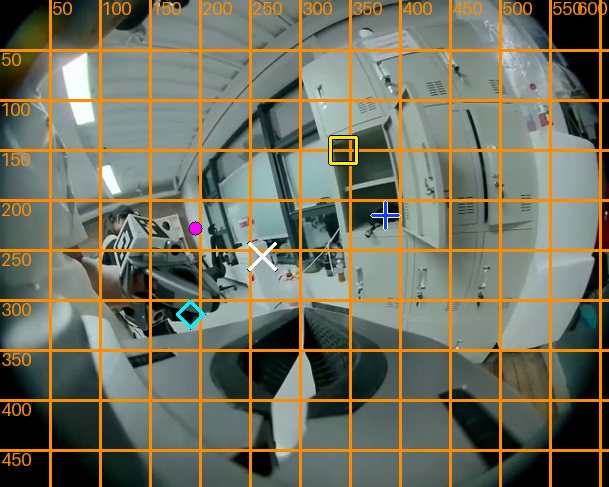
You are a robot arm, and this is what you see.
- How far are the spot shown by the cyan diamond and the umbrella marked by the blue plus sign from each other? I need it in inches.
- 31.5 in
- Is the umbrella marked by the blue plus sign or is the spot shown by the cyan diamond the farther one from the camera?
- the umbrella marked by the blue plus sign
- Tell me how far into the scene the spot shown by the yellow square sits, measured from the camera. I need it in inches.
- 27.4 in
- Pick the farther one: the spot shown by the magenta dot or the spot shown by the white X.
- the spot shown by the magenta dot
